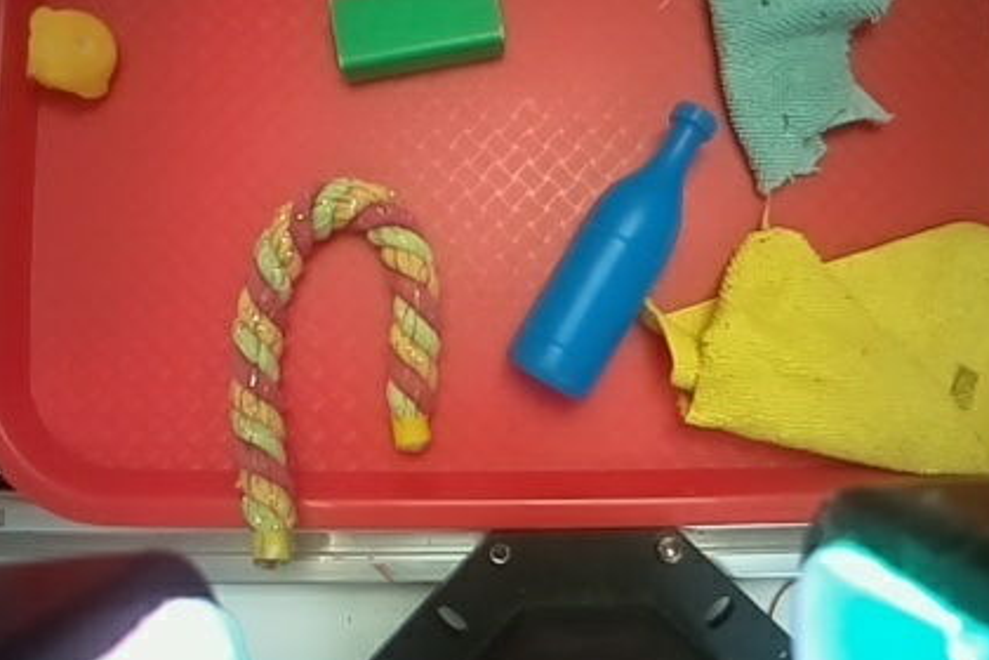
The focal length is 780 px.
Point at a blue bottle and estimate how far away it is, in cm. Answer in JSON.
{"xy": [613, 255], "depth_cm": 25.6}
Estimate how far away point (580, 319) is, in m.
0.256
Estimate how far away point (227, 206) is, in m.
0.282
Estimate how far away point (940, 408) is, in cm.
26.9
